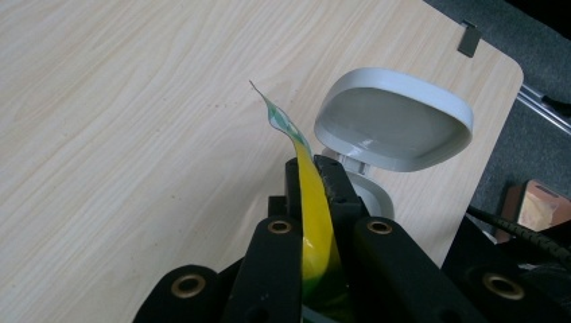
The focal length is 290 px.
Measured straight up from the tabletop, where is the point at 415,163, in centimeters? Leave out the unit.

12.3

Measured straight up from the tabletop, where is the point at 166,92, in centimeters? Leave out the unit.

0.0

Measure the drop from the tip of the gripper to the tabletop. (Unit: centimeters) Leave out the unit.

17.5

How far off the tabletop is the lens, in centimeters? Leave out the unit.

28.3

